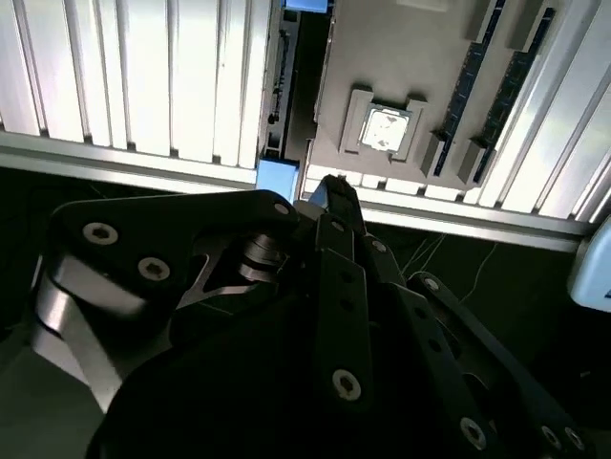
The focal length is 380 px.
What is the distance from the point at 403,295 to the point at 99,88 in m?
0.333

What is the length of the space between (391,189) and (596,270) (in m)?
0.219

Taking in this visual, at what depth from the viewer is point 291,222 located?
11.5cm

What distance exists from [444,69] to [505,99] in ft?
0.177

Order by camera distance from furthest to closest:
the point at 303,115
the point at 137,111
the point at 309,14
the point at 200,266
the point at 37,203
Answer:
the point at 37,203
the point at 137,111
the point at 303,115
the point at 309,14
the point at 200,266

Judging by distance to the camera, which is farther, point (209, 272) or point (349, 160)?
point (349, 160)

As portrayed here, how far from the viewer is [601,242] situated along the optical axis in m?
0.357

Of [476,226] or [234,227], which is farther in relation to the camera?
[476,226]

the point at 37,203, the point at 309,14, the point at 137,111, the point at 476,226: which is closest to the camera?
the point at 309,14

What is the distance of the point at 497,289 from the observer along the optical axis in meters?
1.507

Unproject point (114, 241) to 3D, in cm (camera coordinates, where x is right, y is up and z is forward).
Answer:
(-3.7, -0.3, 7.4)

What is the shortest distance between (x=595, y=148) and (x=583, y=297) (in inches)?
6.13

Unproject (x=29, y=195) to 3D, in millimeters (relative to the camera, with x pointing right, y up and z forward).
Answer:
(-972, 112, 1320)

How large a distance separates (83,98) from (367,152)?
0.836ft

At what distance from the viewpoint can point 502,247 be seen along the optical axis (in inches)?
55.50

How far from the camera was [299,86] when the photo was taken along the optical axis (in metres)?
0.172

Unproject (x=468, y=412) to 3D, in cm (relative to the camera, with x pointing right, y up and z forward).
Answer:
(3.1, -3.5, 7.1)

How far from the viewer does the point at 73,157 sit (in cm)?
35.7

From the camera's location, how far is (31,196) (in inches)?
52.03

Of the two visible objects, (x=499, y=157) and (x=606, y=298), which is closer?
(x=499, y=157)

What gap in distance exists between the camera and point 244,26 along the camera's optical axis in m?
0.298

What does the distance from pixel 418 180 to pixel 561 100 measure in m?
0.136

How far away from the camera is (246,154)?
35.3 centimetres
